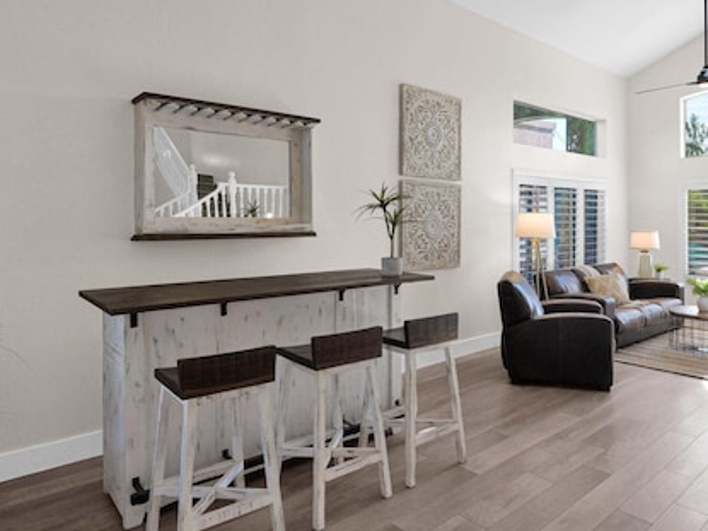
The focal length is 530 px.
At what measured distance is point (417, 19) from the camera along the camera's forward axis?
15.4 feet

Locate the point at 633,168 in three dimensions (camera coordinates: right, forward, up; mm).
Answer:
(4210, 7638, 1467)

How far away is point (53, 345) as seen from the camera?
3089 mm

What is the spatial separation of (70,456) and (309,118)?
103 inches

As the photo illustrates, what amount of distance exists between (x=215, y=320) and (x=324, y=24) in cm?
258

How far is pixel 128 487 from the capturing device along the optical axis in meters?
2.49

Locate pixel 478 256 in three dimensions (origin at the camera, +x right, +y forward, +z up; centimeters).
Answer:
(131, 548, 10)

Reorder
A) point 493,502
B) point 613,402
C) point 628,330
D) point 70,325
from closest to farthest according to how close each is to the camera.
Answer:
point 493,502 → point 70,325 → point 613,402 → point 628,330

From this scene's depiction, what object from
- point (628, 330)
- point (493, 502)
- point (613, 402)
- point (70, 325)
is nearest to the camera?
point (493, 502)

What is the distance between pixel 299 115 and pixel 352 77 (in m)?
0.67

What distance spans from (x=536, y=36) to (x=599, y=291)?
9.95 feet

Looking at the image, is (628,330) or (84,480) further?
(628,330)

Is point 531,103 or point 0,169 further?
point 531,103

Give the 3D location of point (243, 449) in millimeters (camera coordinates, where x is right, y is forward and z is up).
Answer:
(-558, 2785, -928)

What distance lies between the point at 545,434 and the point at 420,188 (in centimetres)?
237

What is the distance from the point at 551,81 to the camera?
20.5ft

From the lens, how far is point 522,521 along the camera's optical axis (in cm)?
244

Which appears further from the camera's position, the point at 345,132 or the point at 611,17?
the point at 611,17

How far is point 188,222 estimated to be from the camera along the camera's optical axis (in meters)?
3.38

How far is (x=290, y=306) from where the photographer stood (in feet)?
10.0

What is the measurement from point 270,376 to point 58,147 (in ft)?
6.13

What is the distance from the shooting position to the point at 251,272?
3.79m

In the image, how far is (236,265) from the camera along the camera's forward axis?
3.71m
